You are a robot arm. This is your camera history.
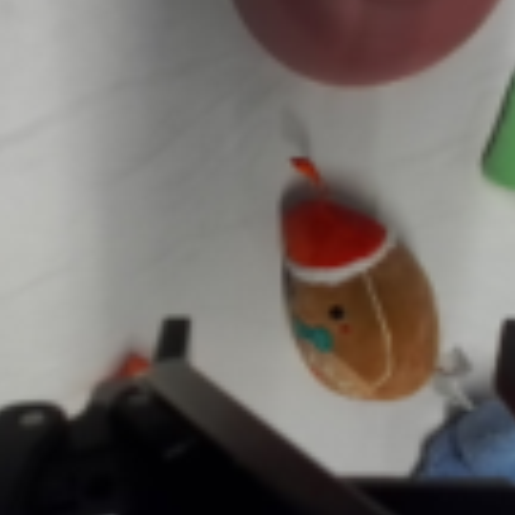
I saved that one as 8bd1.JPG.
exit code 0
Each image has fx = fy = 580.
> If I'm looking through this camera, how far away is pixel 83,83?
about 352 mm
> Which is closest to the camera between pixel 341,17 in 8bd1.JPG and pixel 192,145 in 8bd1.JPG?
pixel 341,17 in 8bd1.JPG
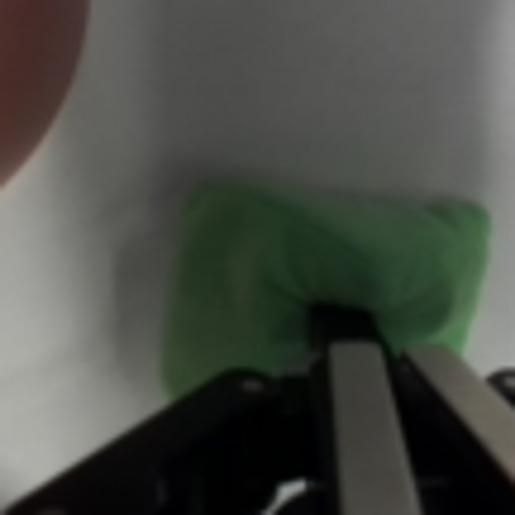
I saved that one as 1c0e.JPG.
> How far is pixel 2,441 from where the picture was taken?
about 183 mm
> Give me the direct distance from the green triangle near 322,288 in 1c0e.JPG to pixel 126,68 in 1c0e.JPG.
about 82 mm
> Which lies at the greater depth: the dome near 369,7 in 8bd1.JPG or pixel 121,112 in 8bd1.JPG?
pixel 121,112 in 8bd1.JPG
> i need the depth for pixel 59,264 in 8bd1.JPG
about 389 mm
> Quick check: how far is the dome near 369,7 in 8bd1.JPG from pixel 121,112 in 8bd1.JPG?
about 160 mm
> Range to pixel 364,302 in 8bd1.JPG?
about 345 mm
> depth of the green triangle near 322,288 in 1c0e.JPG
about 150 mm
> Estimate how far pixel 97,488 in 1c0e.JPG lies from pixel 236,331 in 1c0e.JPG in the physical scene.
about 80 mm
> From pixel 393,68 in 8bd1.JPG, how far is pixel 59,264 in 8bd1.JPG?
about 248 mm
